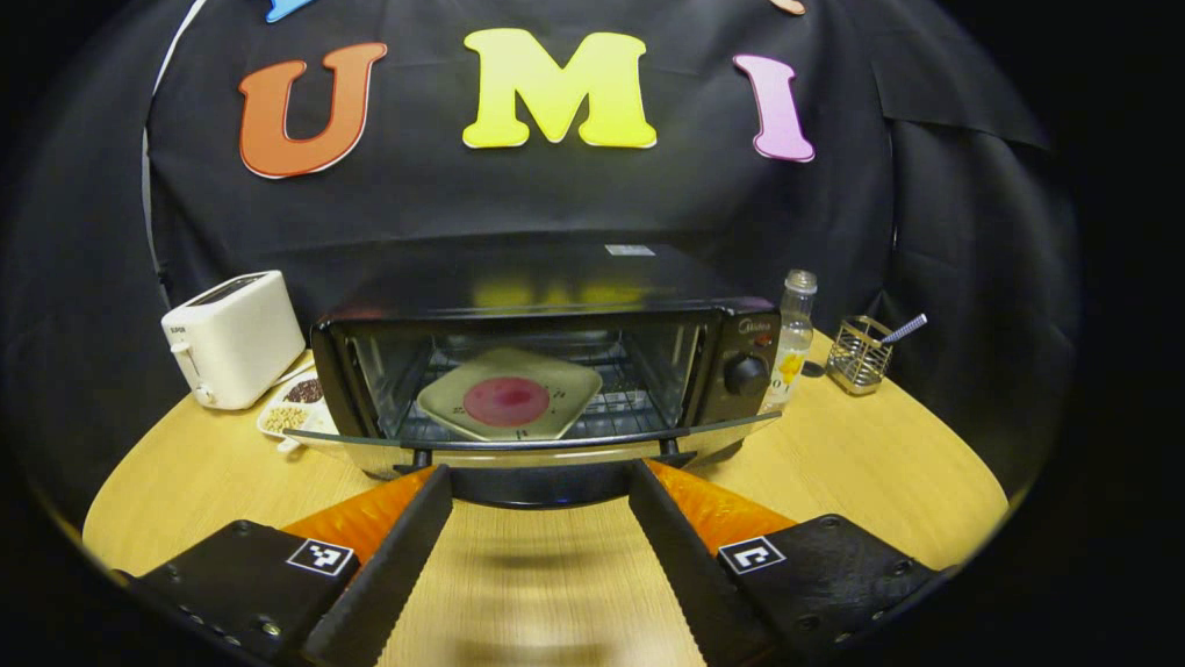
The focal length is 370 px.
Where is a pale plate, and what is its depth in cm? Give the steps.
Position in the image: (572, 382)
Endpoints: (419, 394), (595, 394)
Size in pixels = 595 - 419 = 176 px
Real size ≈ 16.2 cm
Depth = focal length * real size / size in pixels = 370 * 16.2 / 176 = 34.1 cm
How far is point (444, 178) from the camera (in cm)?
52.5
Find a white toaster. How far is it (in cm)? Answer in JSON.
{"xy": [236, 338], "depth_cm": 35.0}
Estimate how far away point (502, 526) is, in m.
0.25
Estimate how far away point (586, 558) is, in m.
0.22
